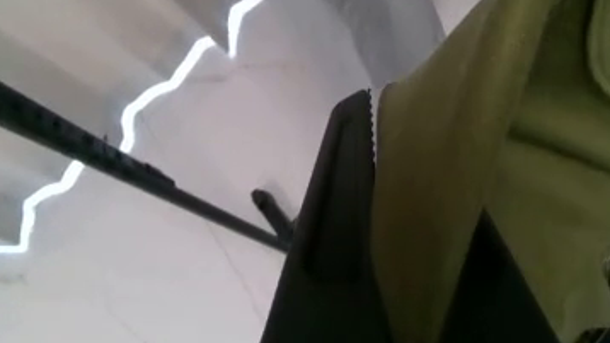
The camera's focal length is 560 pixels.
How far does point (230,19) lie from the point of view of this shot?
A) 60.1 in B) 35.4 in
A
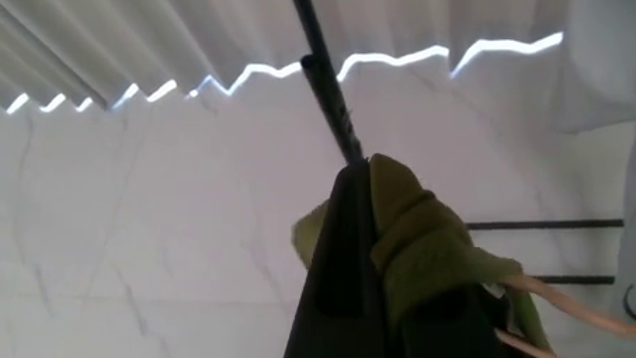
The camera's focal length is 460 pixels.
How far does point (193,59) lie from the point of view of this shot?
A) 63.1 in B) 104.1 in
A
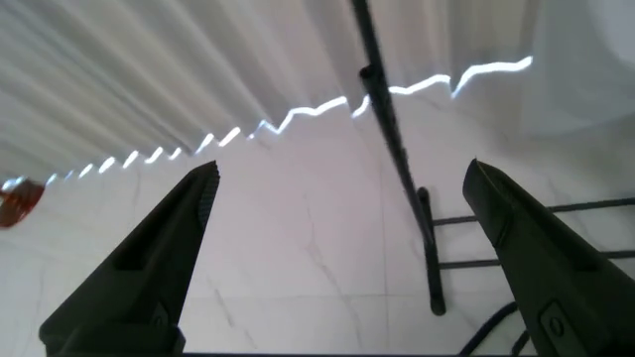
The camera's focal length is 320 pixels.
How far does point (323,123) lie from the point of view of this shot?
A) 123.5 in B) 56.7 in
B
